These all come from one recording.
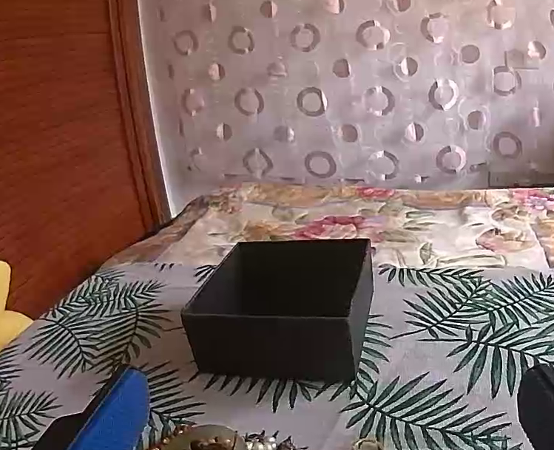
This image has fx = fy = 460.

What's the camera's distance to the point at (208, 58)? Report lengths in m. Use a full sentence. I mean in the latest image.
As far as I can tell, the point at (208, 58) is 2.26 metres from the camera.

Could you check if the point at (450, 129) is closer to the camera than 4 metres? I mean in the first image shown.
yep

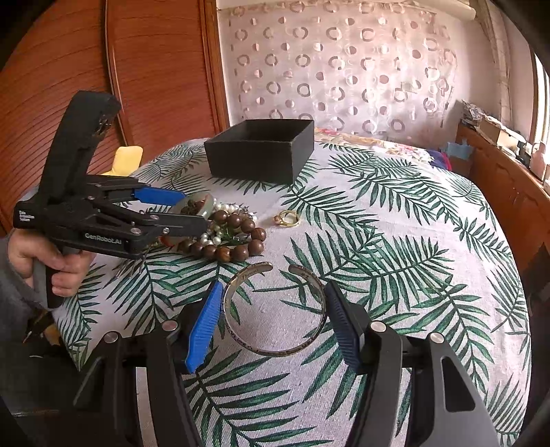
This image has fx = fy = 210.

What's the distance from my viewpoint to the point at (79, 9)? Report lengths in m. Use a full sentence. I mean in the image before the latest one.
The point at (79, 9) is at a depth of 1.16 metres.

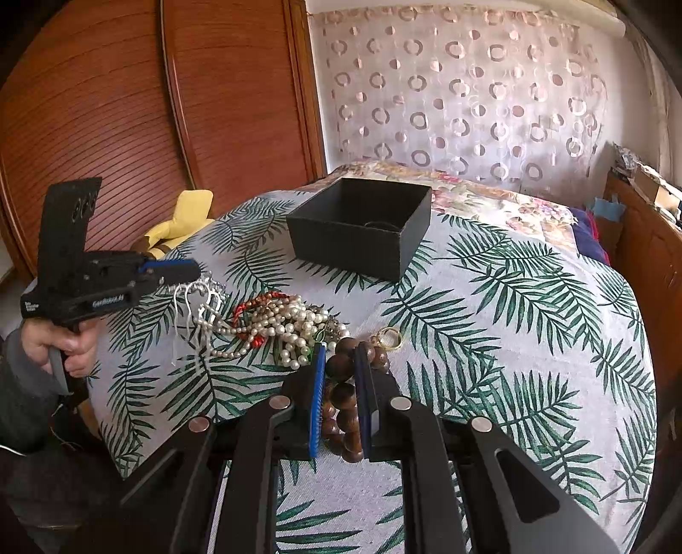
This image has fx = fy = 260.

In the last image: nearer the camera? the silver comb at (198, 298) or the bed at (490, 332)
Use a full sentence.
Between the silver comb at (198, 298) and the bed at (490, 332), the one more in the foreground is the bed.

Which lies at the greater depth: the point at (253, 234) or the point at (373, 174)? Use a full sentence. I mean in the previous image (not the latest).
Of the point at (253, 234) and the point at (373, 174), the one with the larger depth is the point at (373, 174).

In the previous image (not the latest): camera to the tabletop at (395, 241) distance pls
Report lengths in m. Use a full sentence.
The estimated depth of the tabletop at (395, 241) from the camera is 0.18 metres.

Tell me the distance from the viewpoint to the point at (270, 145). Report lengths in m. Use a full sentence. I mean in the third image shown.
Seen from the camera, the point at (270, 145) lies at a depth of 1.10 metres.

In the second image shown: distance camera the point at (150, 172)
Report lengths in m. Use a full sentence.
The depth of the point at (150, 172) is 0.37 metres.

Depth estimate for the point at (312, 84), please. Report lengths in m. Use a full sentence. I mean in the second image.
The distance from the camera to the point at (312, 84) is 1.67 metres.

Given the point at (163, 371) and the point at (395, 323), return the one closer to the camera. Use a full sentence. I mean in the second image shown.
The point at (163, 371) and the point at (395, 323) differ in depth, and the closer of them is the point at (163, 371).

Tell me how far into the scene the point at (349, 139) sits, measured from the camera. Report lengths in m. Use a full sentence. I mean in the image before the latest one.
The distance between the camera and the point at (349, 139) comes out to 1.19 metres.

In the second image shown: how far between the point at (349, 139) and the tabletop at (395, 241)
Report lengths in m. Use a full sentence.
The straight-line distance between the point at (349, 139) and the tabletop at (395, 241) is 1.23 metres.

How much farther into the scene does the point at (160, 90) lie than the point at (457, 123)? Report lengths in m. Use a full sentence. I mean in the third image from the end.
Behind the point at (457, 123), at a greater camera distance, sits the point at (160, 90), by 0.38 metres.

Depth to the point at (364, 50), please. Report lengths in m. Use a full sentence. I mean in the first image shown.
Looking through the camera, the point at (364, 50) is about 2.02 metres away.

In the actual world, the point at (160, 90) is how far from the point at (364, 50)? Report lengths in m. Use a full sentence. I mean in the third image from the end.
A straight line from the point at (160, 90) to the point at (364, 50) would be 1.12 metres long.

